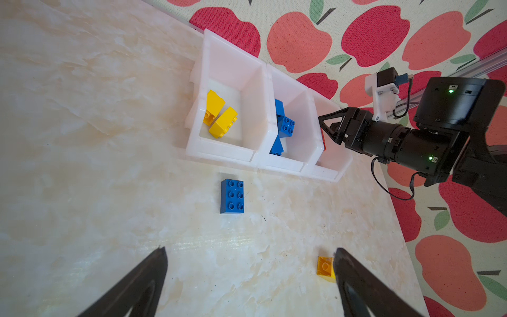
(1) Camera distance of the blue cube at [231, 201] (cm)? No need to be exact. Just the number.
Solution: 27
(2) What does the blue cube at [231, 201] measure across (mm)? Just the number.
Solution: 35
